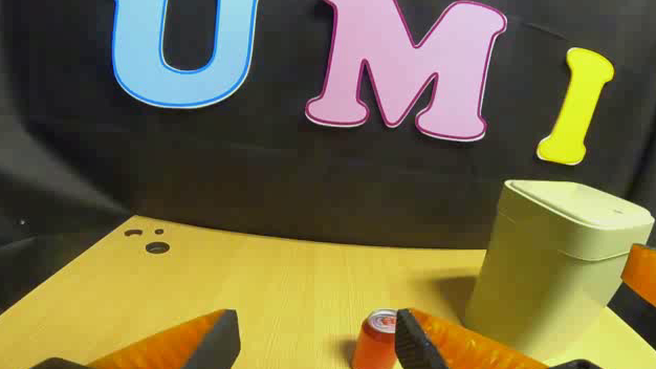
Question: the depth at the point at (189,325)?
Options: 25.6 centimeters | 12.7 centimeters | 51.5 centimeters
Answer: 12.7 centimeters

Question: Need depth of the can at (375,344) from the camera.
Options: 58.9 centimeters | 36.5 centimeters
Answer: 36.5 centimeters

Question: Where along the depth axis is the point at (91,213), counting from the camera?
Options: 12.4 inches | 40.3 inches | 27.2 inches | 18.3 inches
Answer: 27.2 inches

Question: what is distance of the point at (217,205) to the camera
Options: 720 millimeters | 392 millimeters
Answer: 720 millimeters

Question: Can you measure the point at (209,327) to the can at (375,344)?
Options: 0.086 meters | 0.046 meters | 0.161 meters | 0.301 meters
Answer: 0.301 meters

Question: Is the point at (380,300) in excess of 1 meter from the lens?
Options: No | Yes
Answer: No

